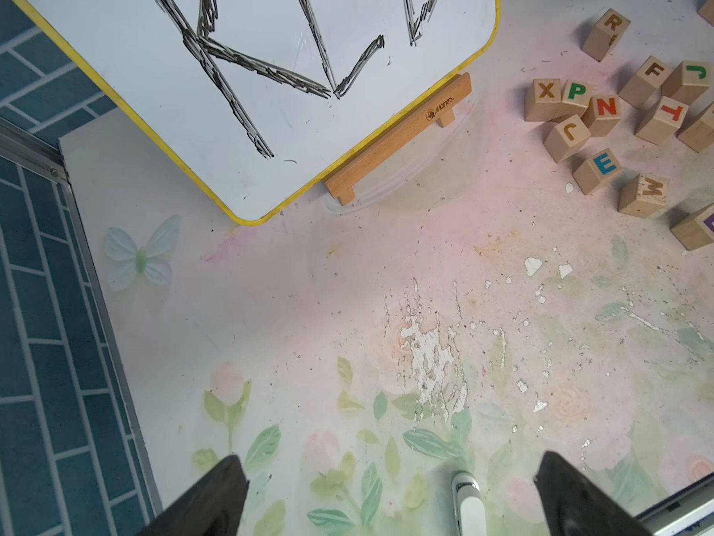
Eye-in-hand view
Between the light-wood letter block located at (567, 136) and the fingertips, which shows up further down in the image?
the fingertips
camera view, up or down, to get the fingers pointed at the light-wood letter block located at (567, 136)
up
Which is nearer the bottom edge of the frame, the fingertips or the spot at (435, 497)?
the spot at (435, 497)
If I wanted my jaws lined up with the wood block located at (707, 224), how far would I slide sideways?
right by 325 mm
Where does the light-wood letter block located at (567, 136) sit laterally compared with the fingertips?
right by 197 mm
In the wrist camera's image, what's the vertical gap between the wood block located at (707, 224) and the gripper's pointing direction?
up by 3 mm
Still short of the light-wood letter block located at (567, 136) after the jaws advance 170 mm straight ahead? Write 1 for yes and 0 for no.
1
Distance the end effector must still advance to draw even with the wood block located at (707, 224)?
approx. 238 mm
